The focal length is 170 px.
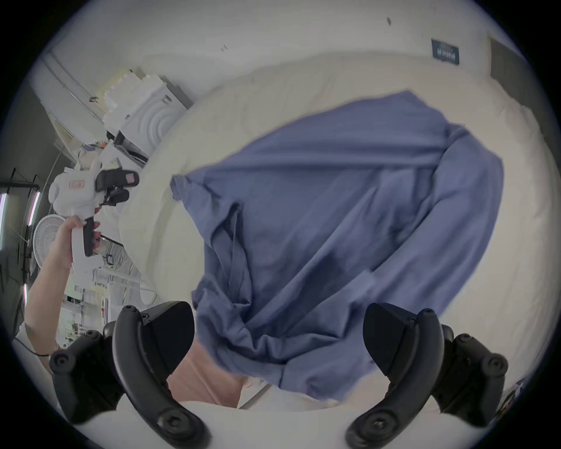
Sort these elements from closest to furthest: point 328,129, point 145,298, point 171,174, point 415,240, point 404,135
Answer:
point 415,240, point 404,135, point 328,129, point 171,174, point 145,298

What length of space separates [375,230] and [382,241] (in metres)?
0.015

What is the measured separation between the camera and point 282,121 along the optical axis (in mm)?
314

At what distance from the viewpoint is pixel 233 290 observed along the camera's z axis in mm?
198

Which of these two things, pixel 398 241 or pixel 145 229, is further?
pixel 145 229

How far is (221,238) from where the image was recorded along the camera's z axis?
9.13 inches

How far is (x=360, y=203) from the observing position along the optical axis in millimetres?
180

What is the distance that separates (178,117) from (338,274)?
1.560m

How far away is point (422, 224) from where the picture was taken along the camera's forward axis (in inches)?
5.78

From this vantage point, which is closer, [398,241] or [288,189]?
[398,241]

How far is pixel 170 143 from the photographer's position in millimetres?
678

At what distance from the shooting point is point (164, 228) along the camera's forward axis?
1.179 feet

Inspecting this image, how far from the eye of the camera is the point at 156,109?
2.707 ft

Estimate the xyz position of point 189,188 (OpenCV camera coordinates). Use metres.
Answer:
(-0.200, -0.079, 0.325)

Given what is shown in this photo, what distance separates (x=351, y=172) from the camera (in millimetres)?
207

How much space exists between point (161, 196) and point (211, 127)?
0.288 m

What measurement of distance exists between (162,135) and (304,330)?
4.842 feet

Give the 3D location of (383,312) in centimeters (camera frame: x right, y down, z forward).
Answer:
(5.1, 4.3, 6.4)

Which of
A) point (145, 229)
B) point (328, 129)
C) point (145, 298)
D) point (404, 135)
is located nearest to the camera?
point (404, 135)

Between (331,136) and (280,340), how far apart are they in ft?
0.989

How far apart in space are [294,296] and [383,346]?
122mm

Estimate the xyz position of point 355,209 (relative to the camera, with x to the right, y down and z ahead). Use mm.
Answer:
(86, -18, 178)

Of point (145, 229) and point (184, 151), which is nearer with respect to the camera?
point (145, 229)
